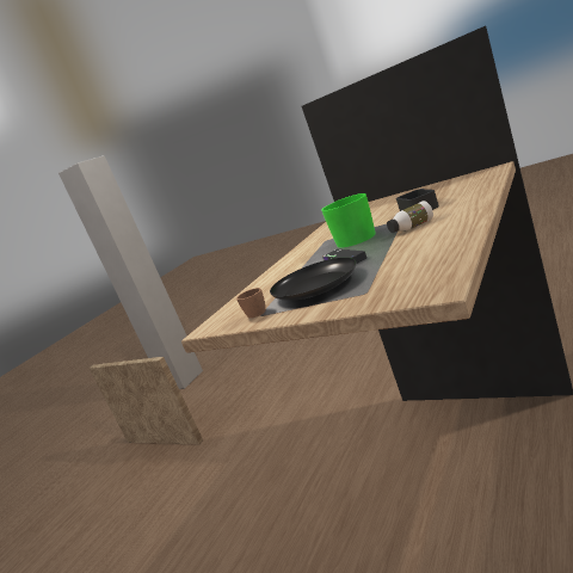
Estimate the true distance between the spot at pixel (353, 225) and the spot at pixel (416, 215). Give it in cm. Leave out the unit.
14

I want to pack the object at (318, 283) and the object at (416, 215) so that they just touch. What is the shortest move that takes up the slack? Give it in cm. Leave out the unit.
17

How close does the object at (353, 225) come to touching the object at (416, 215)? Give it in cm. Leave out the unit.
6

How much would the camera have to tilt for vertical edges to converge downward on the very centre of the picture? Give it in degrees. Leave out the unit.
74

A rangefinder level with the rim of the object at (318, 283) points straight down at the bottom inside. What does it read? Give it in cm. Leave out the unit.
2

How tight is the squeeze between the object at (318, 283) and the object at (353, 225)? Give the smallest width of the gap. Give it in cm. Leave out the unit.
15

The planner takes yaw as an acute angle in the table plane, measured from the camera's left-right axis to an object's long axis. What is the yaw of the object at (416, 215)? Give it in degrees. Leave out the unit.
20

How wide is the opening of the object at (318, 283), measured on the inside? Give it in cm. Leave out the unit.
18

